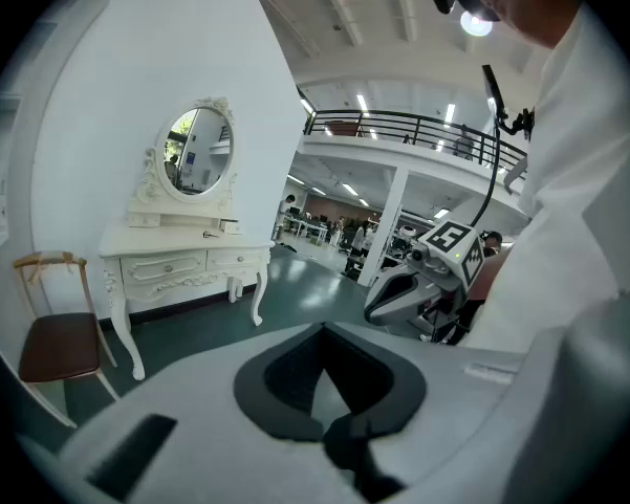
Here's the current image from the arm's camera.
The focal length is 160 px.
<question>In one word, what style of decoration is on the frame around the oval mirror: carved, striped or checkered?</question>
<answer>Carved</answer>
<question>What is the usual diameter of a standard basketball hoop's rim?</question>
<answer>A standard basketball rim is 18 inches across, which is about 46 centimeters.</answer>
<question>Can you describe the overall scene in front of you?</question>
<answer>You are in a large indoor space with a green floor, where a white dressing table with an oval mirror stands against a white wall beside a wooden chair. Someone in white is close by on the right, next to another gripper with black-and-white markers. Further back there are people and desks beneath an upper level with a dark railing.</answer>
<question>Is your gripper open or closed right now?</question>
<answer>There is a gap between the jaws, so it looks open.</answer>
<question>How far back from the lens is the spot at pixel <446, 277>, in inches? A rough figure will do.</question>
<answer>About 7 in</answer>
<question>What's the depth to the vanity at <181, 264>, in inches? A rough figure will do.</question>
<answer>About 26 in</answer>
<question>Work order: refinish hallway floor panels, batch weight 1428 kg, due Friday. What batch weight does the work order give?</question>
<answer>The work order gives a batch weight of 1428 kg.</answer>
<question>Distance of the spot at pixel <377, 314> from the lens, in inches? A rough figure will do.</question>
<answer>About 7 in</answer>
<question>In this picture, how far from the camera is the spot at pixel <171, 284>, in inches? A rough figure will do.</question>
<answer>About 25 in</answer>
